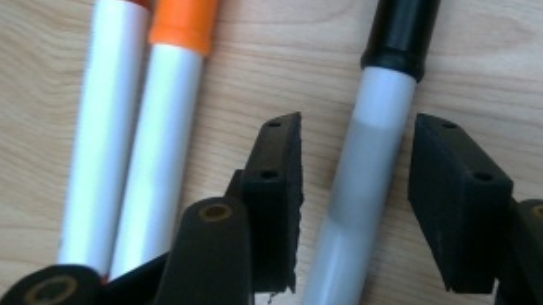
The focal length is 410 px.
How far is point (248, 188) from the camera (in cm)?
7.1
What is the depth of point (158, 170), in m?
0.112
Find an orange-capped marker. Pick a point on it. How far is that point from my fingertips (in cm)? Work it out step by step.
Where the fingertips would meet: pixel (349, 153), depth: about 11.2 cm
Orange-capped marker: pixel (179, 38), depth: about 11.3 cm
Forward = object depth - fingertip depth = 11.3 - 11.2 = 0.1 cm
Right of the fingertips: about -4.7 cm
Down from the fingertips: about -3.2 cm
Straight-line distance = sqrt(forward^2 + right^2 + down^2) = sqrt(0.1^2 + (-4.7)^2 + (-3.2)^2) = 5.7 cm
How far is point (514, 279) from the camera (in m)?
0.066
